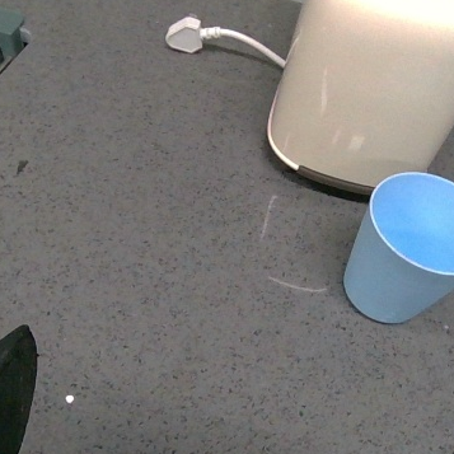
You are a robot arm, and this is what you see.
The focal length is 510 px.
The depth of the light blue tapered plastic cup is 348 mm.
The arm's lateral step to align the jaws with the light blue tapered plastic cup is 149 mm right.
